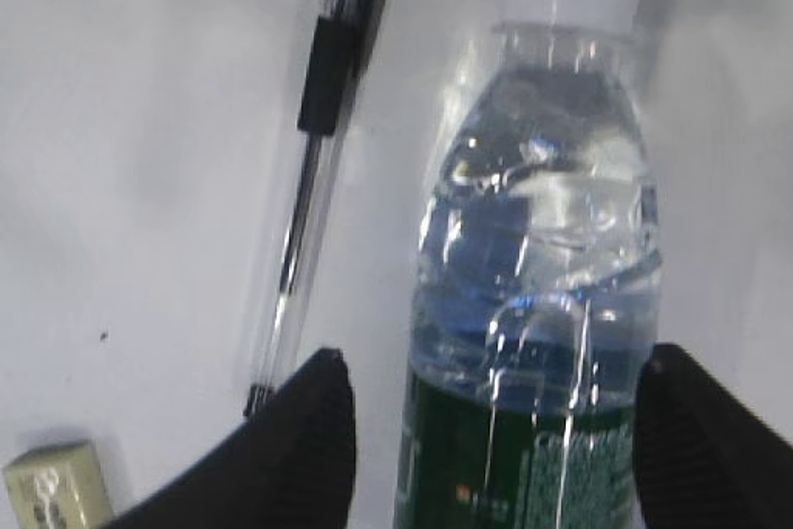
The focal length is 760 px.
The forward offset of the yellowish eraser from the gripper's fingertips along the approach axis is 0.070 m.
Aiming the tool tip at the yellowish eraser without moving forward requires 0.123 m to the left and 0.091 m down.
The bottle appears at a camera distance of 0.158 m.
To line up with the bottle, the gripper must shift right.
